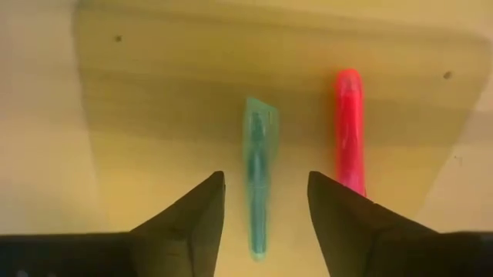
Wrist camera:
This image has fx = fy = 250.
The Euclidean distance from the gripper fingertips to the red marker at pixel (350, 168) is 4 centimeters.
